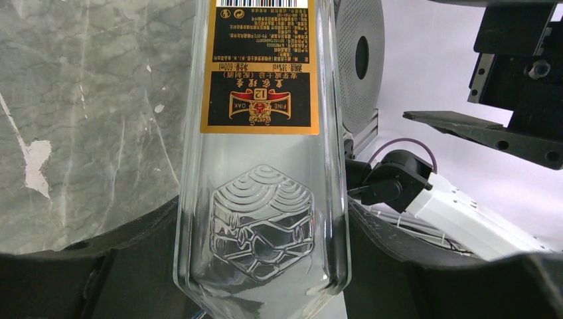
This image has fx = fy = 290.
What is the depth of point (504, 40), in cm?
24.1
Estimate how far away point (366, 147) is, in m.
0.671
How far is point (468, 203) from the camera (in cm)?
38.7
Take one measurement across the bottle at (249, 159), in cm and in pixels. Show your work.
Physical span ≈ 6.2 cm
Endpoints: (184, 159), (343, 159)
Span in pixels = 343 - 184 = 159 px
